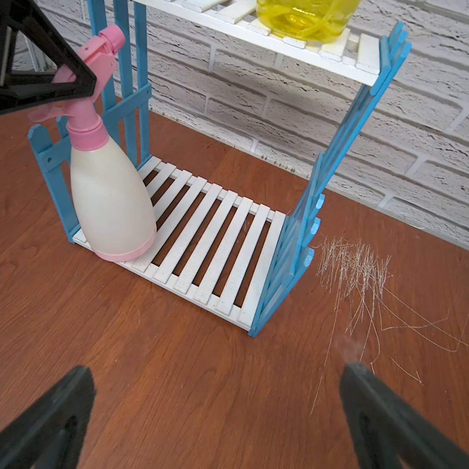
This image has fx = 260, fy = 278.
Query: How far up or down in the gripper frame must the TCP shift to be aligned with the shelf rack @ (366, 59), in inches? Answer in JSON. Positive means down.
Result: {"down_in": -4.3}
Query: How far up or down in the gripper frame must the TCP shift to be aligned with the yellow bottle @ (306, 20), in inches? Answer in JSON. Count down as positive.
Result: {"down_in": -5.4}
Query: Must the jaws be moved left so they line up with the yellow bottle @ (306, 20)? Answer in JSON.
Result: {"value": false}
Query: How far laterally do the gripper fingers have to travel to be aligned with the cream-white bottle @ (108, 191), in inches? Answer in JSON. Count right as positive.
Result: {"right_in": -4.8}
Query: Does the shelf rack @ (366, 59) appear on the right-hand side relative to the gripper? Answer in JSON.
Result: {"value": true}
